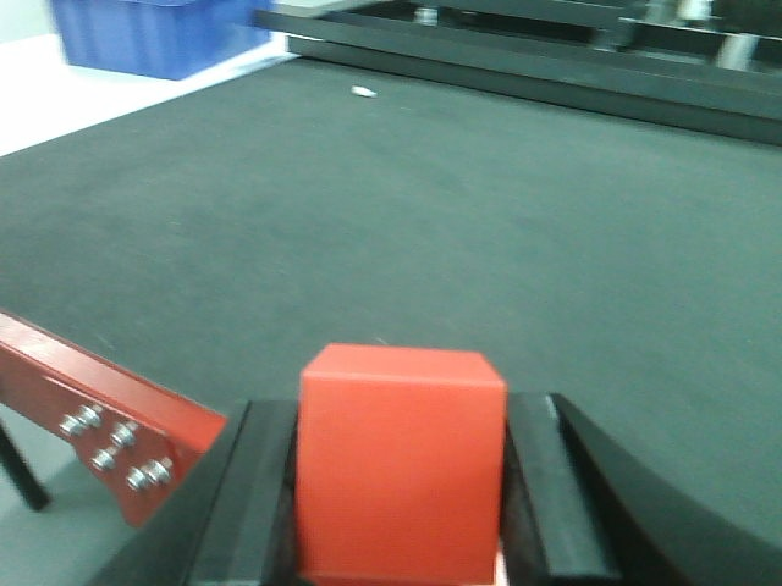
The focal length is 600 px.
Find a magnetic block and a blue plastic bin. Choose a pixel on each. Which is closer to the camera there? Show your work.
Magnetic block: pixel (403, 424), depth ≈ 10.1 cm
Blue plastic bin: pixel (169, 39), depth ≈ 120.6 cm
Comparison: 10.1 < 120.6
Answer: magnetic block
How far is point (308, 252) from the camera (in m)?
0.65
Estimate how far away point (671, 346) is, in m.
0.54
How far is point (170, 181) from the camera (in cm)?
77.9
